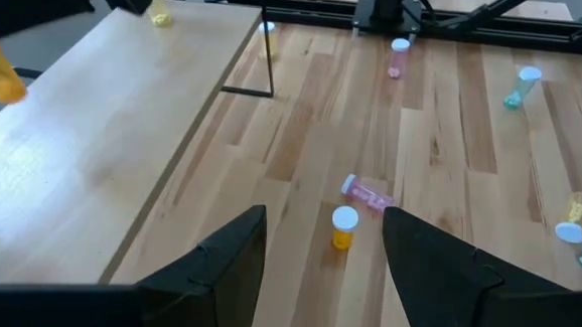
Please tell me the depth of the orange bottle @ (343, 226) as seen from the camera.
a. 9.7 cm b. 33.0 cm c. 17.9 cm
b
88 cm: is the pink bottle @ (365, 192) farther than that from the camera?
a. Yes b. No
b
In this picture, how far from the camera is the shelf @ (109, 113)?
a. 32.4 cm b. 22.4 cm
a
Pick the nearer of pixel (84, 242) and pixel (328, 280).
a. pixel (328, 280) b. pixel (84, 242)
b
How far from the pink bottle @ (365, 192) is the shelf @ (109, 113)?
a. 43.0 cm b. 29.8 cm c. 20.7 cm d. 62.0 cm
b
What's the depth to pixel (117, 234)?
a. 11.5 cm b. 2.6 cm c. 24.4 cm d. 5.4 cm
c
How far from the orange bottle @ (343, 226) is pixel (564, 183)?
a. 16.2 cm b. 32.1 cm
b
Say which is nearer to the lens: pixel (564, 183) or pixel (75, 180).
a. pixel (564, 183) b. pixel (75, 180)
b
